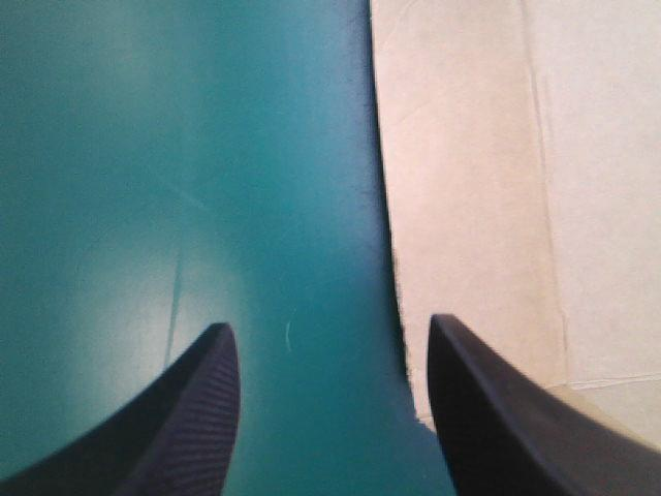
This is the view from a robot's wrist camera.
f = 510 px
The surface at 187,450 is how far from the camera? 82 mm.
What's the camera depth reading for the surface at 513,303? 298 mm, roughly.
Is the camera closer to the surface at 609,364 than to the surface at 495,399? No
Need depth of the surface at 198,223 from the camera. The camera is 315 mm from the surface at 198,223.
